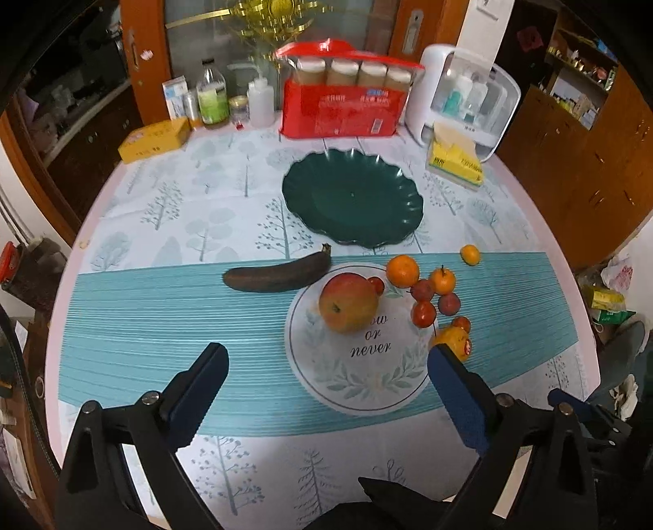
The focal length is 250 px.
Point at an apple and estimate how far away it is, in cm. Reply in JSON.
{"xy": [347, 302], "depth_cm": 26.1}
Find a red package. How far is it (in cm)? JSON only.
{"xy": [316, 111], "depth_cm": 43.5}
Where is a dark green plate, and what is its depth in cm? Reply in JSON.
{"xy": [352, 197], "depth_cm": 41.2}
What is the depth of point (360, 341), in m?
0.298
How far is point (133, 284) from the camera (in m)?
0.298
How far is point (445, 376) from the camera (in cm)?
9.0
